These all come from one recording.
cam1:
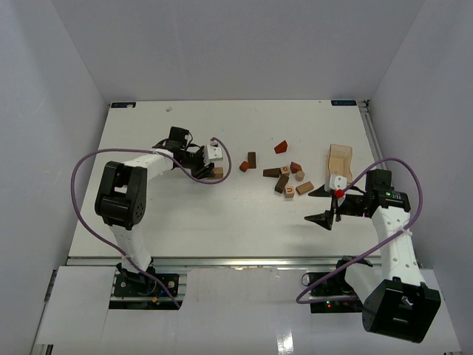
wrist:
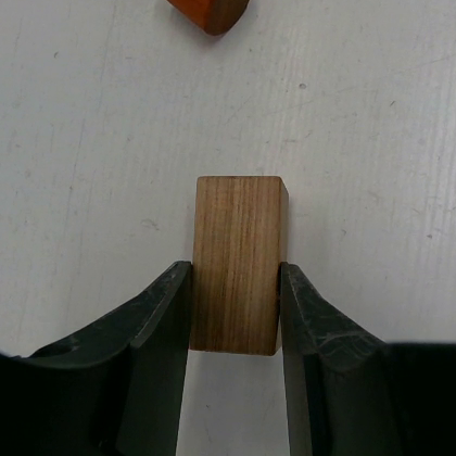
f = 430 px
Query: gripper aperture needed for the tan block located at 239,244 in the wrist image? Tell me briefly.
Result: Just about 30 millimeters.
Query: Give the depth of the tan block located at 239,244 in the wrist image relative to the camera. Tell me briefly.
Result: Its depth is about 144 millimeters.
